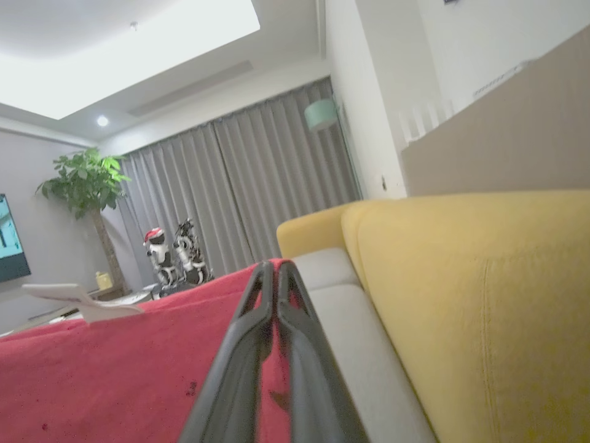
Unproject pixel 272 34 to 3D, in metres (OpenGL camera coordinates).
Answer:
(-0.209, 1.691, -2.869)

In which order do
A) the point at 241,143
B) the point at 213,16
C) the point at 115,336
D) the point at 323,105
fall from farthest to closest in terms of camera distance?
1. the point at 241,143
2. the point at 323,105
3. the point at 213,16
4. the point at 115,336

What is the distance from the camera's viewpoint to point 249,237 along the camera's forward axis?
362.8 centimetres

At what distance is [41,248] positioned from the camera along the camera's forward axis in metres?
2.54

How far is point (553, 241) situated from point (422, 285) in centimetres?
15.5

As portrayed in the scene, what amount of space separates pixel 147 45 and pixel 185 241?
1.74 meters

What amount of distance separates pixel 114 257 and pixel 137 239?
28.48 inches

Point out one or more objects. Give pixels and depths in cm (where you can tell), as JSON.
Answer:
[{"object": "garment", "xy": [64, 376]}, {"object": "small white tag", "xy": [82, 301]}, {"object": "yellow backrest", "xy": [494, 295], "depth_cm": 32.3}]

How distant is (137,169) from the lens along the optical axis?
3.74 m

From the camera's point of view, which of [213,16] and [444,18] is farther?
[213,16]

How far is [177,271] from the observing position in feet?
11.45

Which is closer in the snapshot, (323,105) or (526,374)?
(526,374)

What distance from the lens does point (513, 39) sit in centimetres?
97.5

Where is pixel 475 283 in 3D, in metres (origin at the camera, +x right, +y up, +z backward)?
(0.196, -0.068, -0.338)

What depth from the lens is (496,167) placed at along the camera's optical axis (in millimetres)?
750

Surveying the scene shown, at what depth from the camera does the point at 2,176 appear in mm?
2414

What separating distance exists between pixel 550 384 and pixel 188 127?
3827mm

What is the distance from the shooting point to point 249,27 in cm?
265.5
